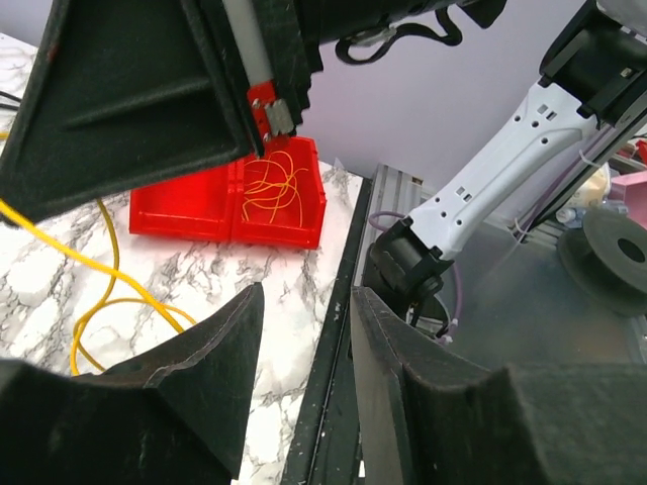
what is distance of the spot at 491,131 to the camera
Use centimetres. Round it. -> It's roughly 67 cm from the lens.
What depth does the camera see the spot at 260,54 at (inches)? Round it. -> Roughly 4 in from the viewpoint.
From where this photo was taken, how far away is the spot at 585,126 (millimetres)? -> That's 354 mm.
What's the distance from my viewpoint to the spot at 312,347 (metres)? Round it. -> It's about 0.49 m away.
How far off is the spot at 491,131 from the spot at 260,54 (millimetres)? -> ~649 mm
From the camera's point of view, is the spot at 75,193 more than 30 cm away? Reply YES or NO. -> NO.
